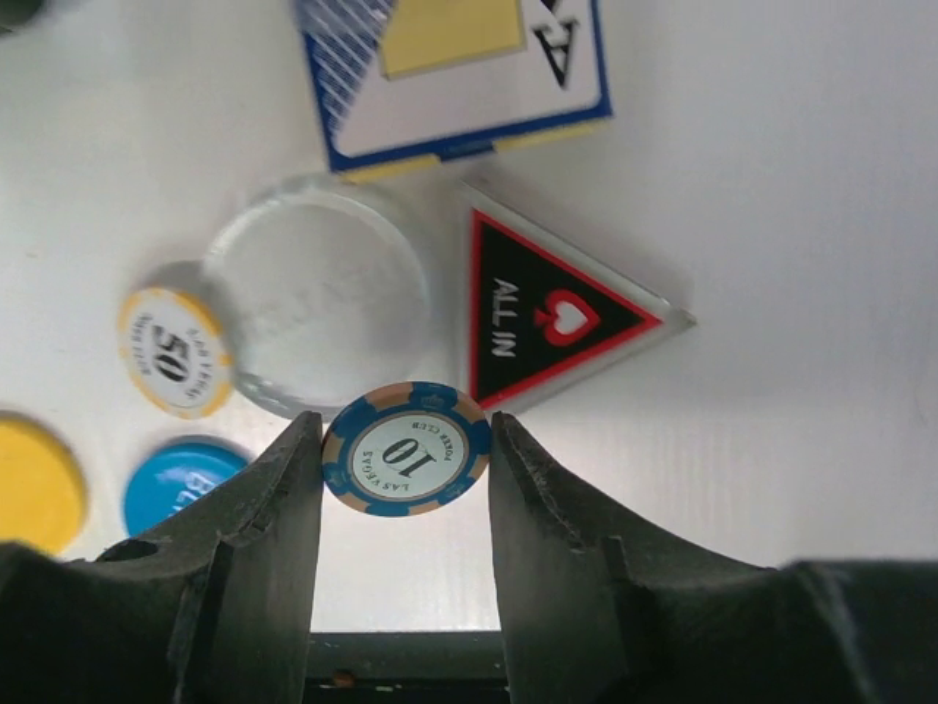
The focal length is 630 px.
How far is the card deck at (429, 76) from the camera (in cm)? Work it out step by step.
Real size: about 6.4 cm
Edge pixels: (315, 91), (603, 55)
Size in pixels = sqrt((603 - 315)^2 + (91 - 55)^2) = 290 px
Depth = focal length * real size / size in pixels = 630 * 6.4 / 290 = 13.9 cm
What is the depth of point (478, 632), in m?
0.205
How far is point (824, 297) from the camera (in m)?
0.162
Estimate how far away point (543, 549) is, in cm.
8.0
